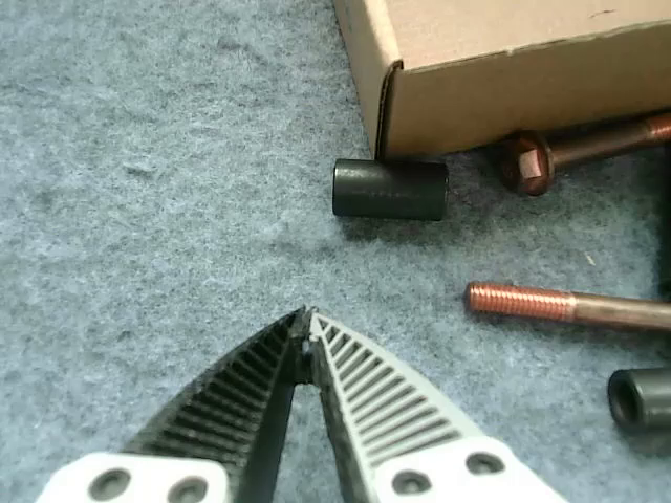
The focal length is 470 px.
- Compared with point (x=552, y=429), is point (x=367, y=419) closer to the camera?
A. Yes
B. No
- A
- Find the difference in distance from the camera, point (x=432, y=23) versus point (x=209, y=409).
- 22 millimeters
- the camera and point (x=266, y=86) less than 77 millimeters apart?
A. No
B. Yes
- A
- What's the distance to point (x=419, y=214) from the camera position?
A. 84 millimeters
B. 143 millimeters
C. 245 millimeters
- B
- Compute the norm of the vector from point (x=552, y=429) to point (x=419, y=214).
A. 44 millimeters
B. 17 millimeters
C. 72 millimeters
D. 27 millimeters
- C
